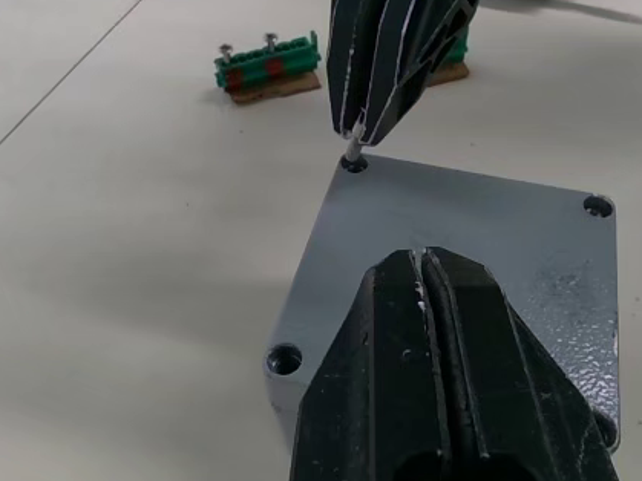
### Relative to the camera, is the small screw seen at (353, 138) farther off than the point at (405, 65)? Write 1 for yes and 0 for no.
1

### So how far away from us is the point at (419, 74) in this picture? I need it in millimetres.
Measured from the camera, the point at (419, 74) is 134 millimetres away.

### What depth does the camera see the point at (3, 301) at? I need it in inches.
In this image, the depth of the point at (3, 301) is roughly 8.5 inches.

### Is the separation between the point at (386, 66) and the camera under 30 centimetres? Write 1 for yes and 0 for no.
1

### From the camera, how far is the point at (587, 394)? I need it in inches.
In this image, the depth of the point at (587, 394) is roughly 4.8 inches.

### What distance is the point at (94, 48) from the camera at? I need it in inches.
The point at (94, 48) appears at a camera distance of 12.1 inches.

